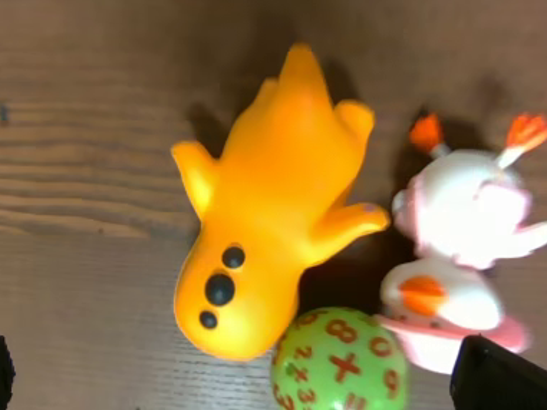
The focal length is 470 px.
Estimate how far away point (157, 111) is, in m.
0.274
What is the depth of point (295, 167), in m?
0.205
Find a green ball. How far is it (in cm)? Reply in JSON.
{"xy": [339, 366], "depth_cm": 20.1}
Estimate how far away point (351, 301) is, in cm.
26.2
